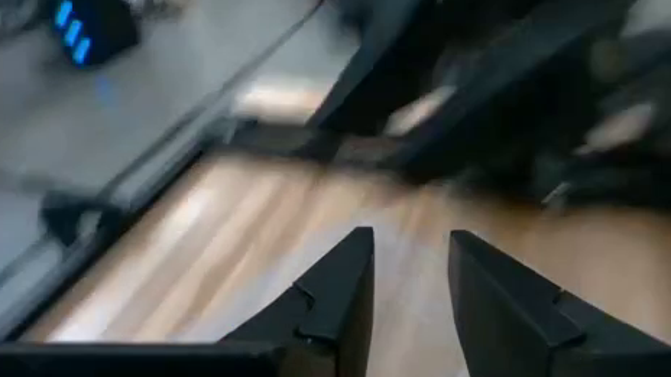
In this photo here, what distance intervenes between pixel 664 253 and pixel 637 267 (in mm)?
33

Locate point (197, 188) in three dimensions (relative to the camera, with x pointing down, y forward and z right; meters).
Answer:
(-0.001, 0.567, -0.161)

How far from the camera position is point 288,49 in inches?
123.07

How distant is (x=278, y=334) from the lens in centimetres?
6.2

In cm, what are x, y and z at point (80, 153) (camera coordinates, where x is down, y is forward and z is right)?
(-17.6, 243.9, -126.6)

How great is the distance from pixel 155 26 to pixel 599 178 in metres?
4.026

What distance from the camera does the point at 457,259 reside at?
0.315 ft

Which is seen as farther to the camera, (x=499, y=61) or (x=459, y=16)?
(x=459, y=16)

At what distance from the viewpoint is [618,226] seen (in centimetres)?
41.4

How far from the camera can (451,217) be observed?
0.460m

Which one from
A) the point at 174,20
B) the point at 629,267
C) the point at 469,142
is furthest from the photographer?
the point at 174,20

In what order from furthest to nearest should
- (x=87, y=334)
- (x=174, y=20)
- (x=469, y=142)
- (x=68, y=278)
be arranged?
(x=174, y=20), (x=68, y=278), (x=87, y=334), (x=469, y=142)

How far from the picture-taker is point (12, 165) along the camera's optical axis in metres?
2.435

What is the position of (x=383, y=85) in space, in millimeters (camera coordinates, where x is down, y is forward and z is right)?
(-36, 163, 17)

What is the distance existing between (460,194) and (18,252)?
1.959 metres

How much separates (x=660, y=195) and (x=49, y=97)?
3377mm

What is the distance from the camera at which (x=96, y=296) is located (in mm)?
458

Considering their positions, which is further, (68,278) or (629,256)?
(68,278)

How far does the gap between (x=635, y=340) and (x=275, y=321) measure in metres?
0.048

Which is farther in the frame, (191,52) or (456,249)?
(191,52)

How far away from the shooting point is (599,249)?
0.399m

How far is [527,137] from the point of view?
0.482 ft

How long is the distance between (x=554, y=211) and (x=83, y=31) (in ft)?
11.601
